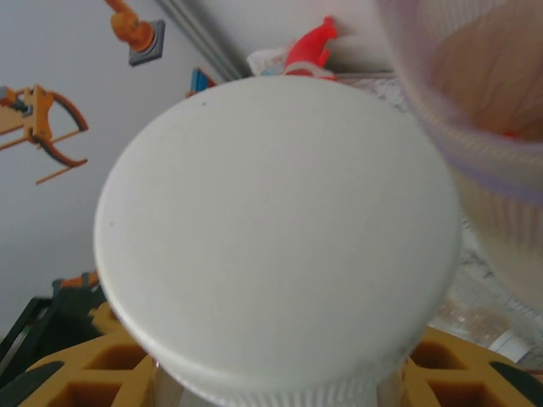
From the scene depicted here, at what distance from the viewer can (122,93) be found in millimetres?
709

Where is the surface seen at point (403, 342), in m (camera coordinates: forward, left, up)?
(0.045, -0.018, -0.019)

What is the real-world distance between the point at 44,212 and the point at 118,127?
22.6 cm

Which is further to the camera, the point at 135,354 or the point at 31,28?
the point at 31,28

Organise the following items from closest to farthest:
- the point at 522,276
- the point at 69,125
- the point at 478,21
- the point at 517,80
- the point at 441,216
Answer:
the point at 441,216
the point at 522,276
the point at 478,21
the point at 517,80
the point at 69,125

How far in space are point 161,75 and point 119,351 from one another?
789 mm

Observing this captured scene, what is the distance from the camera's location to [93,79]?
66.3cm

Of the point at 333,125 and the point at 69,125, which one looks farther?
the point at 69,125

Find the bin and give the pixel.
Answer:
(475, 127)

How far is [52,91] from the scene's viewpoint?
0.621 m

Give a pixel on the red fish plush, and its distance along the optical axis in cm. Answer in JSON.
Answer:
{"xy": [310, 47], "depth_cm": 59.5}

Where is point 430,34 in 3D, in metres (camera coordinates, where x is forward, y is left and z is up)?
(0.288, -0.138, 0.147)

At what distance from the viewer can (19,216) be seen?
0.631m

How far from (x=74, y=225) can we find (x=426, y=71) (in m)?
0.708

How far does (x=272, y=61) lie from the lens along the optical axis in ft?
2.185

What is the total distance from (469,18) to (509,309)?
28.1 cm

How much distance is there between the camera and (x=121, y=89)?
2.314ft

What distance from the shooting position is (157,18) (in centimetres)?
71.8

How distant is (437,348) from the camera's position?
0.227 ft
